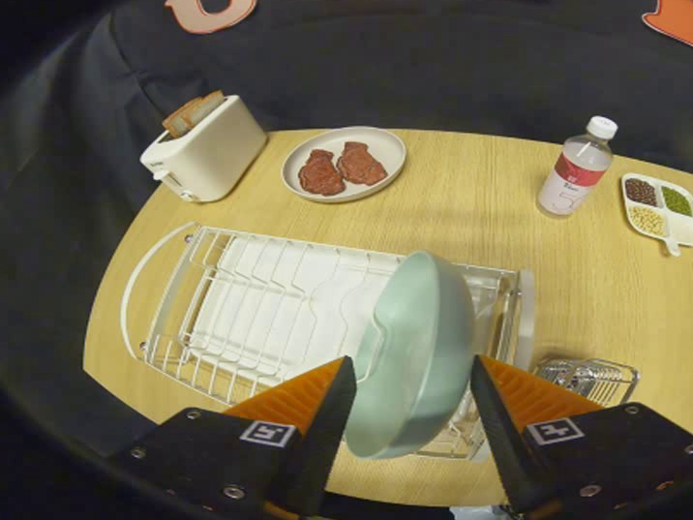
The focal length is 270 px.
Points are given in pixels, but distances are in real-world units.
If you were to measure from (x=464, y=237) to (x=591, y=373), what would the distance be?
24.7 cm

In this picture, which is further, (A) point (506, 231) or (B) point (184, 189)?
(B) point (184, 189)

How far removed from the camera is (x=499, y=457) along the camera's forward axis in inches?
2.92

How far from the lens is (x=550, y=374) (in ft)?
0.731

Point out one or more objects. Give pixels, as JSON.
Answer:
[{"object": "pale green round ceramic plate", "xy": [414, 352]}, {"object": "white wire dish rack", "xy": [240, 309]}]

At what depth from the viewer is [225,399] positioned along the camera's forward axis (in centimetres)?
33.0

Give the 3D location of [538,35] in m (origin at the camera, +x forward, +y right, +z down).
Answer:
(0.233, 0.273, -0.348)

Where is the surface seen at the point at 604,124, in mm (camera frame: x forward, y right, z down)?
(178, 285, -157)

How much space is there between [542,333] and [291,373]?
31.2 centimetres

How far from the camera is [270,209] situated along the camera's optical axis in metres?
0.453

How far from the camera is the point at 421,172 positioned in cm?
41.2

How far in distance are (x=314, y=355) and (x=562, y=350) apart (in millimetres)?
308

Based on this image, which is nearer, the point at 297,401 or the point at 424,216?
the point at 297,401

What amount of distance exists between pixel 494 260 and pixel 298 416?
1.037ft

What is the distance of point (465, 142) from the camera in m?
0.416

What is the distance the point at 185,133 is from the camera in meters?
0.398

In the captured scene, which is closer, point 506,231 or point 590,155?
point 590,155

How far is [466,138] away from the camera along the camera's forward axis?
42.0 cm
